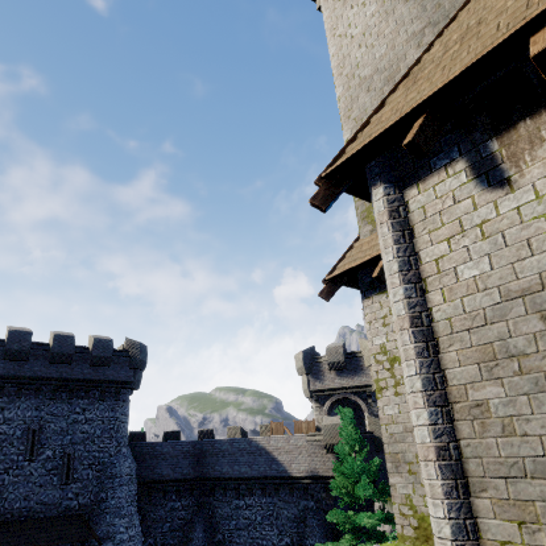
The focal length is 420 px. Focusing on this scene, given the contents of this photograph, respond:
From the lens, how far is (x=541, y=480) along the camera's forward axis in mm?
4125

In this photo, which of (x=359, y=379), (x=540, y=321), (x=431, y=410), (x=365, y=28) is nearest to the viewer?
(x=540, y=321)

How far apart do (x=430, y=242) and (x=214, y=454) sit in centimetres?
2853

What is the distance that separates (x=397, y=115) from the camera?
5.93 metres

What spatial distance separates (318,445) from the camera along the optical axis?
27498 millimetres

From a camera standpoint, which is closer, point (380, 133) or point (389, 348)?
point (380, 133)

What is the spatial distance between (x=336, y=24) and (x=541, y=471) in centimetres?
1277

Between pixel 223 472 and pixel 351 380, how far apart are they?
11.6 meters

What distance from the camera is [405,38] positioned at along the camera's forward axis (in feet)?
35.3

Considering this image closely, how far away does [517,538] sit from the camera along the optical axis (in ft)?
13.7

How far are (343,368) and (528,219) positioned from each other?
95.2 ft

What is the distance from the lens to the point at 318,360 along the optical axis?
33.7 meters

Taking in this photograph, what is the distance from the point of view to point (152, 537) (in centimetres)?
2734

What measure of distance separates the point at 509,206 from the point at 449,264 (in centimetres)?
87

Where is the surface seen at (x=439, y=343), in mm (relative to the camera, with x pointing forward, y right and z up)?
(5179, 1939, -852)

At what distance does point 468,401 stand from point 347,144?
403 centimetres

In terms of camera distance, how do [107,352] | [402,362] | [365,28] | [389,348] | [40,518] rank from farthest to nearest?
[107,352], [40,518], [365,28], [389,348], [402,362]

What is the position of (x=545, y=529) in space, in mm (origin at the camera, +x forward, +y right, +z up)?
(4019, 2457, -2353)

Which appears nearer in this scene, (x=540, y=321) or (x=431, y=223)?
(x=540, y=321)

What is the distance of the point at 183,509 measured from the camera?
2877 cm

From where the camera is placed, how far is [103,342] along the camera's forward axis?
2715 centimetres

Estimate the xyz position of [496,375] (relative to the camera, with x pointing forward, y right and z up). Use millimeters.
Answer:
(4620, 2303, -1084)

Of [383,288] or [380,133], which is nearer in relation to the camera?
[380,133]
